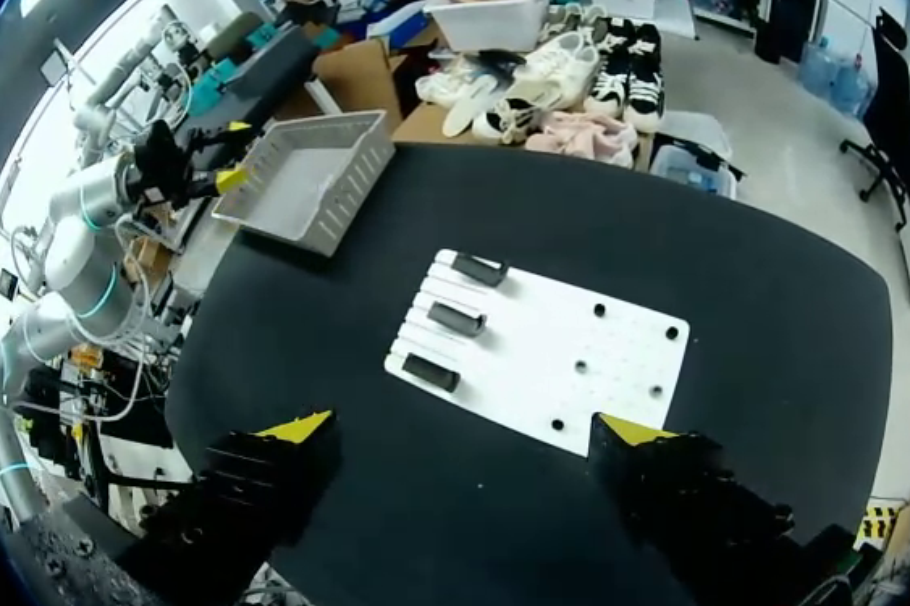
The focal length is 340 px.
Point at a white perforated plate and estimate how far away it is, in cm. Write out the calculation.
Location: (526, 380)
Edge pixels: (512, 428), (559, 283)
Size in the image = sqrt((559 - 512)^2 + (428 - 283)^2) = 152 px
Real size: about 15.7 cm
Depth = focal length * real size / size in the image = 340 * 15.7 / 152 = 35.1 cm
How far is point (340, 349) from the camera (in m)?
0.410
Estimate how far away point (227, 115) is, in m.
1.052
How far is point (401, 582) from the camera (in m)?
0.275
